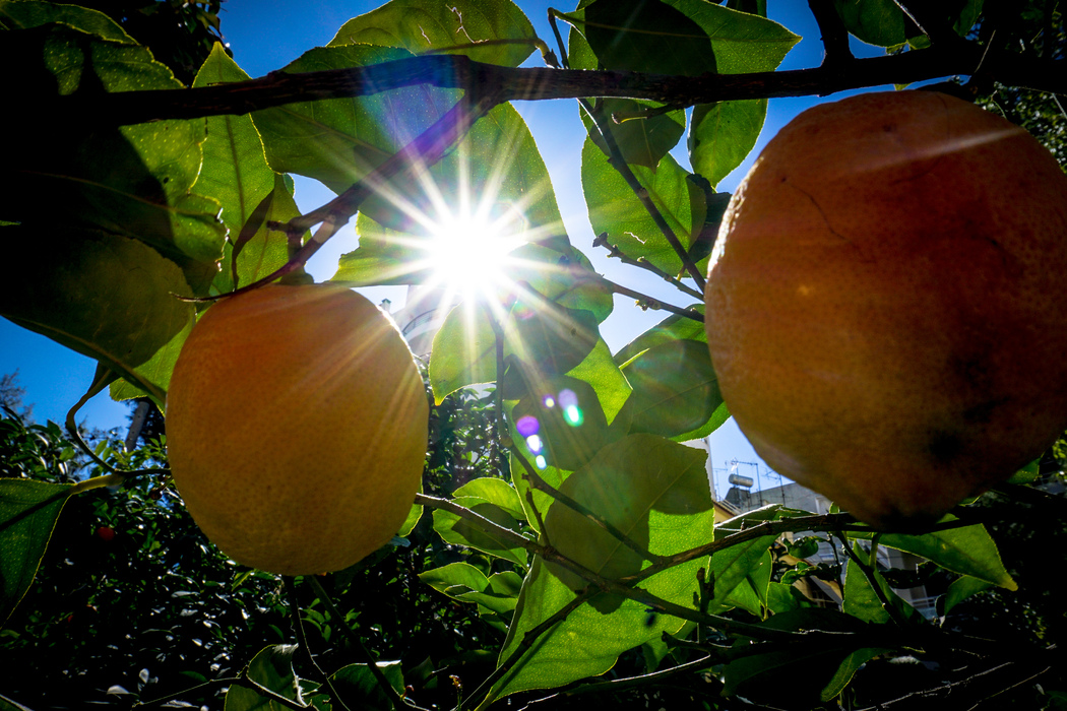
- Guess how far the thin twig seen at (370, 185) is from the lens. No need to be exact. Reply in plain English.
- Its depth is about 164 millimeters.
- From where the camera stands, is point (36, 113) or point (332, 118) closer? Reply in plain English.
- That would be point (36, 113).
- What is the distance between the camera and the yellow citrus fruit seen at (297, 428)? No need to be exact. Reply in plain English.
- About 170 millimeters.
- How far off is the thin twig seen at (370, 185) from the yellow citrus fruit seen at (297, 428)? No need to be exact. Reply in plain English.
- Straight line: 71 millimeters.
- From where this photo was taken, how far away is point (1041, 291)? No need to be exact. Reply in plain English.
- 143 millimeters.
